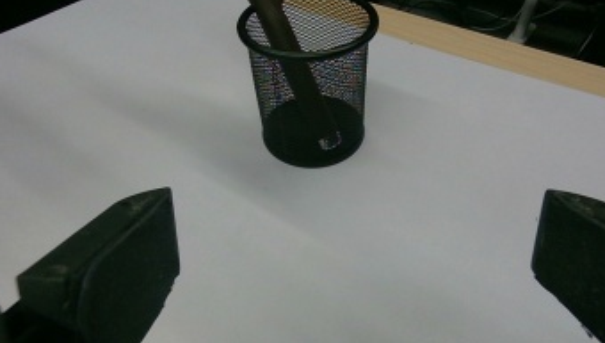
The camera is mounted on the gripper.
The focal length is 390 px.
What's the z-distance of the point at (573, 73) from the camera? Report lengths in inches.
Around 15.2 in
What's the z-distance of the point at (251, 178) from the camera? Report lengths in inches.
Around 11.4 in
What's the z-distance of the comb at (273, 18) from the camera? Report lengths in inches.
Around 9.9 in
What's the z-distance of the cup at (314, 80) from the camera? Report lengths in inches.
Around 9.3 in
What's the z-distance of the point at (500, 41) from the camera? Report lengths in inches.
Around 17.0 in
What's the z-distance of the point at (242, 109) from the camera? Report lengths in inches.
Around 13.6 in
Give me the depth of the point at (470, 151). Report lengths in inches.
Around 11.5 in
